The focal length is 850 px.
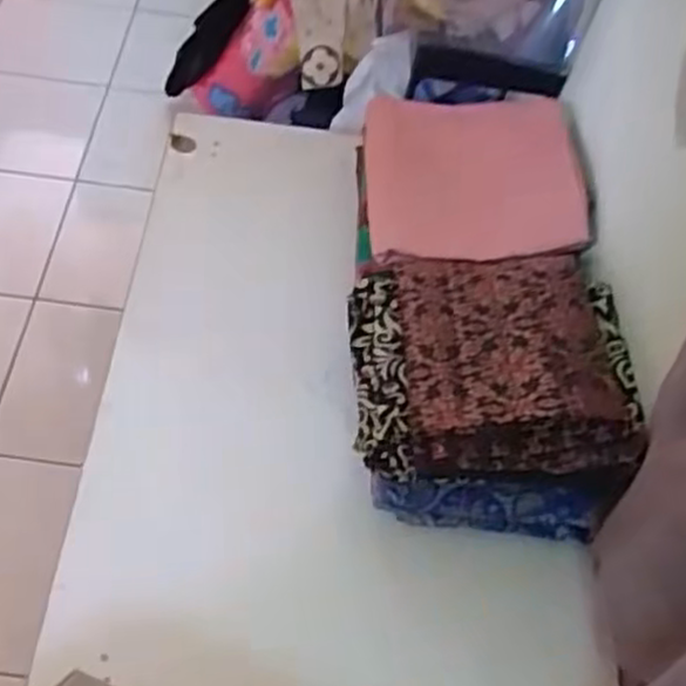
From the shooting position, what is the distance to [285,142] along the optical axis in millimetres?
1084

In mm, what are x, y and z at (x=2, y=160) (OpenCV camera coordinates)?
(-1092, -588, 2652)

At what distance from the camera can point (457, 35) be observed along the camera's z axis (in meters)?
1.047

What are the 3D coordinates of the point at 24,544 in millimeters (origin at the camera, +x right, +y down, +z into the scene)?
(-564, 357, 1443)

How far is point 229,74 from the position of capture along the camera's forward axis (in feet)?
6.378

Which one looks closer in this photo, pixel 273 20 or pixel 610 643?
pixel 610 643

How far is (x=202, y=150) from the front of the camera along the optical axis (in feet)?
3.533

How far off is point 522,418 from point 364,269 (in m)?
0.275

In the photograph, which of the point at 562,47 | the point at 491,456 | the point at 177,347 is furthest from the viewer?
the point at 562,47

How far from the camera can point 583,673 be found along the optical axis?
0.715m

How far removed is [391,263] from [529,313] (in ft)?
0.564

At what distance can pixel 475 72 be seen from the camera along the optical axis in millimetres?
1082

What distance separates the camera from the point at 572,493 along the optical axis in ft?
2.491

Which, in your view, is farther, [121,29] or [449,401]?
[121,29]

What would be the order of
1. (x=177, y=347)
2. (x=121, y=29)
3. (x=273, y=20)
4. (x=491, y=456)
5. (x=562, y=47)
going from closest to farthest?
(x=491, y=456) < (x=177, y=347) < (x=562, y=47) < (x=273, y=20) < (x=121, y=29)

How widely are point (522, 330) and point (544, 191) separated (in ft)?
1.019

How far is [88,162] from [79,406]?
27.80 inches

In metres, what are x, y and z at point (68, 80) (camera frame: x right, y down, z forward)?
(-0.737, -0.705, 2.242)

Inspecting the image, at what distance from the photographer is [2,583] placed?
1.396 meters

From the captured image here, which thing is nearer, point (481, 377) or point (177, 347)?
point (481, 377)

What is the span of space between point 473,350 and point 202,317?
0.961 feet

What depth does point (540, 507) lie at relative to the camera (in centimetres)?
77.1

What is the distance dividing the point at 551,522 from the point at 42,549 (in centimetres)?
98.2
